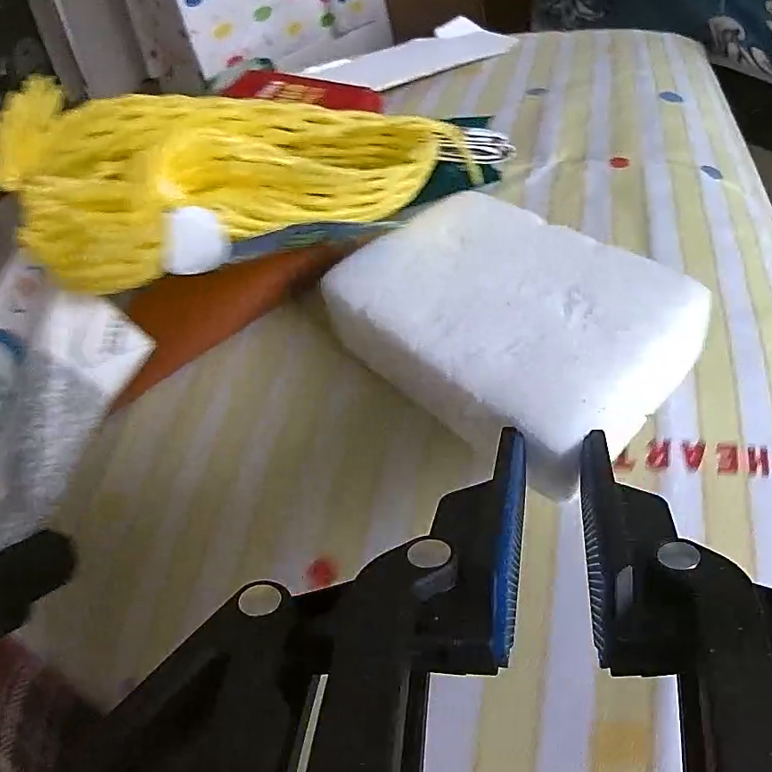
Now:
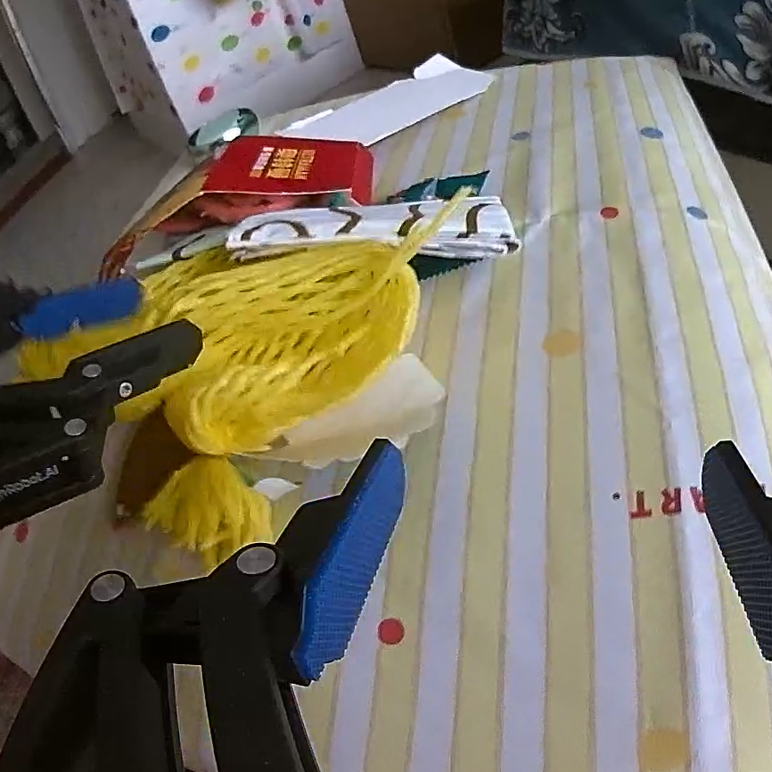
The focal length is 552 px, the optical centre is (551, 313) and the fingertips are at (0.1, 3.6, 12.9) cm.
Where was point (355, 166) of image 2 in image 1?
[362, 100]
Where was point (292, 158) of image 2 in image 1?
[301, 92]
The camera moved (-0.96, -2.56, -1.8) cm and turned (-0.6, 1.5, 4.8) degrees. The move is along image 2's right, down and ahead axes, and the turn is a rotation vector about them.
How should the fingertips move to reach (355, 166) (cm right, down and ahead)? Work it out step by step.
Match in image 1: (362, 100)
Lens distortion: too large to triangulate
Estimated depth ≈ 28.1 cm
Right of the camera ≈ -10.8 cm
Down from the camera ≈ -8.1 cm
Offset = (right, down, depth) - fingertips = (-10.8, -8.1, 28.1) - (0.1, 3.6, 12.9) = (-10.9, -11.7, 15.2) cm
Would the fingertips close on that exact spot? no
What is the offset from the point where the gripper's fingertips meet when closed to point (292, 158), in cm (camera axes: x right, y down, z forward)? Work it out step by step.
Match in image 1: (301, 92)
Lens distortion: too large to triangulate
Estimated depth ≈ 26.9 cm
Right of the camera ≈ -14.2 cm
Down from the camera ≈ -8.5 cm
Offset = (right, down, depth) - fingertips = (-14.2, -8.5, 26.9) - (0.1, 3.6, 12.9) = (-14.3, -12.1, 14.0) cm
Would the fingertips close on that exact spot? no
